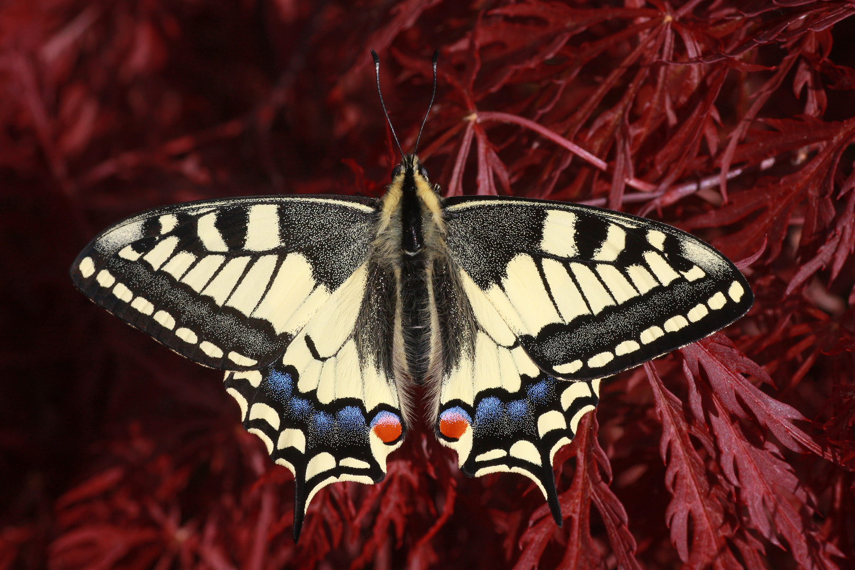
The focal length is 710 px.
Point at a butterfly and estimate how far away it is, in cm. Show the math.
Pixel: (409, 314)
Endpoints: (76, 283), (743, 314)
Size in the image = sqrt((743 - 76)**2 + (314 - 283)**2) = 668 px
Physical size ~ 7.1 cm
Distance from the camera = focal length * physical size / size in the image = 710 * 7.1 / 668 = 7.5 cm
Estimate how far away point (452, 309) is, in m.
0.08
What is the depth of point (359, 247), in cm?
8.3
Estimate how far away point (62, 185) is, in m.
0.11
